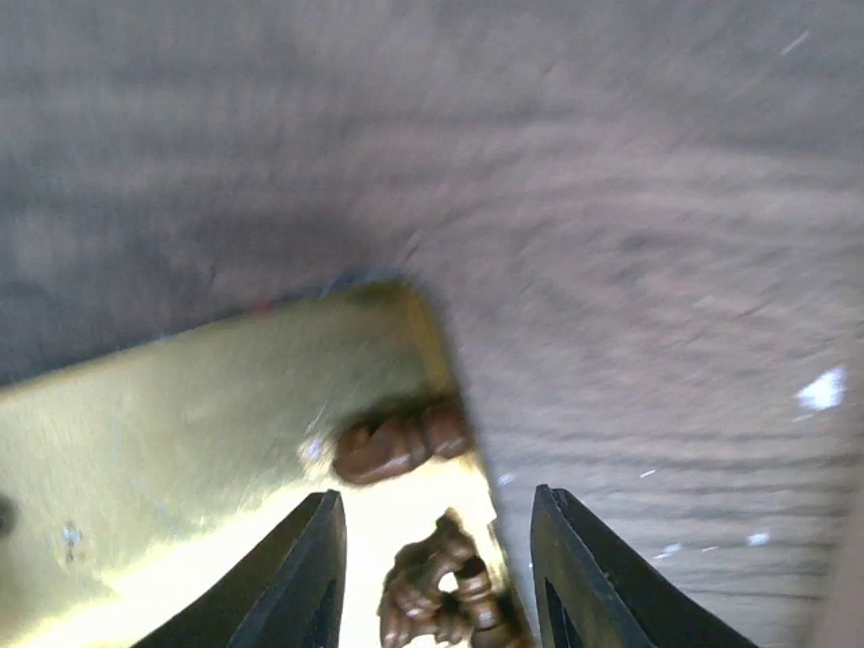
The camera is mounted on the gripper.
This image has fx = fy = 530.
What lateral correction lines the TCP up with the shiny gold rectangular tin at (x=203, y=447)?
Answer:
0.072m left
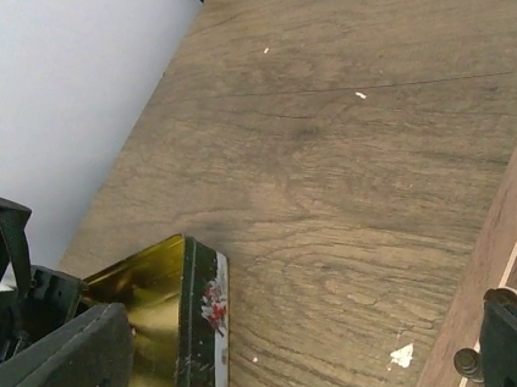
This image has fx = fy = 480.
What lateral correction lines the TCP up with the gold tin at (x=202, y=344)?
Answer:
0.077m left
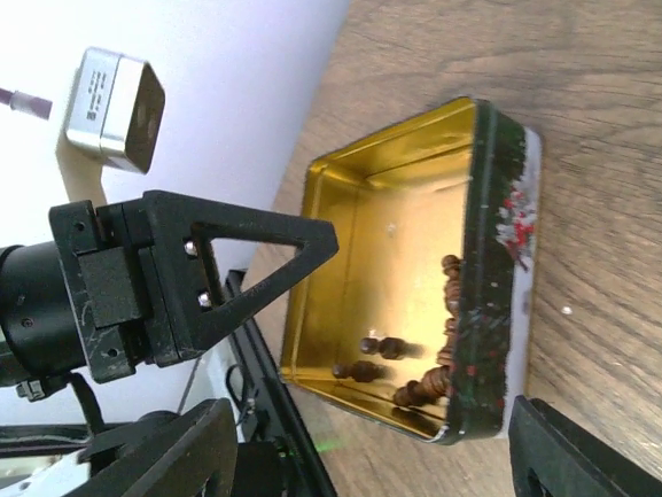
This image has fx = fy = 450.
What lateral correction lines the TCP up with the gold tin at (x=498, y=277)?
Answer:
0.062m right
